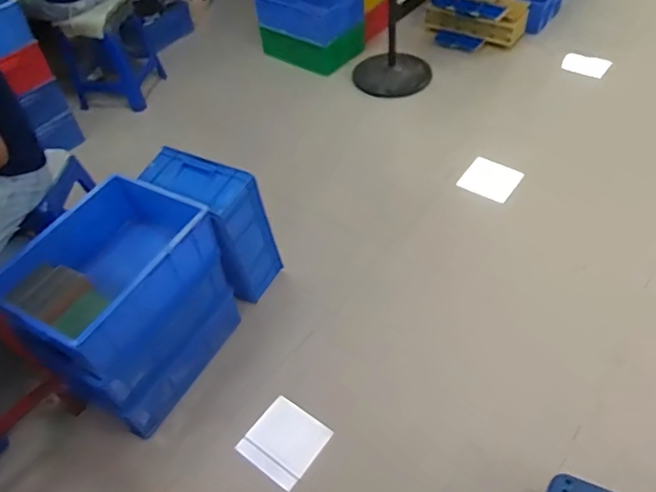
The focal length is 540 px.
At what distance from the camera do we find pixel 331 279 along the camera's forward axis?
208.6 centimetres

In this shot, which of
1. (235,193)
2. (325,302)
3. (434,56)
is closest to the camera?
(235,193)

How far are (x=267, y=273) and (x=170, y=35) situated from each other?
5.283ft

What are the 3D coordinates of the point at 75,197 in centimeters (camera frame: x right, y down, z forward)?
(-72.3, -13.9, 154.7)

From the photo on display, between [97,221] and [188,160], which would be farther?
[188,160]

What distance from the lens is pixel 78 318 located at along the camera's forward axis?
4.555 feet

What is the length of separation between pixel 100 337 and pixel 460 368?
137.2 cm

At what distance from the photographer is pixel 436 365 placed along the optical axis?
203.6cm

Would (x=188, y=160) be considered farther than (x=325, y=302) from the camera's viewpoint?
No

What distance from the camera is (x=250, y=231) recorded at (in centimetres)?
156.8

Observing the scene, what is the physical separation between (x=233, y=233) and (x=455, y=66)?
5.904ft

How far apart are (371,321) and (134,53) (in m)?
1.649

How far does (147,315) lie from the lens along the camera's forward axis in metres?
1.310

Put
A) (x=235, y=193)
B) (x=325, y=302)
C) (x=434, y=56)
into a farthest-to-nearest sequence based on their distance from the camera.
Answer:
(x=434, y=56) → (x=325, y=302) → (x=235, y=193)

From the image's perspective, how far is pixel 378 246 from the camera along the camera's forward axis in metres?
2.066

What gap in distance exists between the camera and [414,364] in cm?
200.5

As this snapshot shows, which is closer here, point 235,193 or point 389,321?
point 235,193

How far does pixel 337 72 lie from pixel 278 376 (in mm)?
1674

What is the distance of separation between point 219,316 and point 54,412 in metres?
0.508

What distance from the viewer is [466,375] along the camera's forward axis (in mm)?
2014

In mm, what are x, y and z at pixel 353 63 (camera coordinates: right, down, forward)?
(128, -926, 2731)

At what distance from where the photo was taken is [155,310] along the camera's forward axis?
1334mm

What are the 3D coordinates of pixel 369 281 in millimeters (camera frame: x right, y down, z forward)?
(160, 137, 2063)
